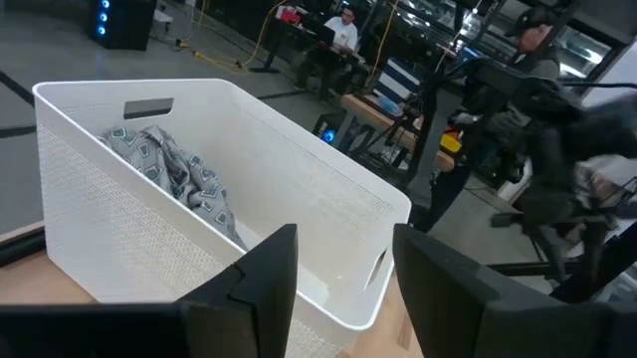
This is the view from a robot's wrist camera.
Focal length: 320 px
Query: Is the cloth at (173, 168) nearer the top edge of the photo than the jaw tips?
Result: yes
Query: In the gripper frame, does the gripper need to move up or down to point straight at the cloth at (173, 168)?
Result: down
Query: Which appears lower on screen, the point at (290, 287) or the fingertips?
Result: the point at (290, 287)
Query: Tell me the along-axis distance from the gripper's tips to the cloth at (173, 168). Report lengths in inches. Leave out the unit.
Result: 11.0
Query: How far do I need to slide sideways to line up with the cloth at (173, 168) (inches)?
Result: 7.5 to the left
